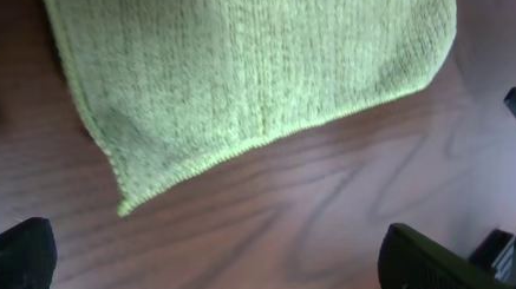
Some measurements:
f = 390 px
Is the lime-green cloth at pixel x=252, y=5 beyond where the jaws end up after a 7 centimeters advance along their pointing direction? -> yes
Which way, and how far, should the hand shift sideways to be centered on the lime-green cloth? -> right: 1.8 centimeters
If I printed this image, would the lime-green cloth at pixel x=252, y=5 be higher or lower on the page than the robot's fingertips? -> higher
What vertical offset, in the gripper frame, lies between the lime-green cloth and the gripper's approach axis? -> up: 3.5 centimeters
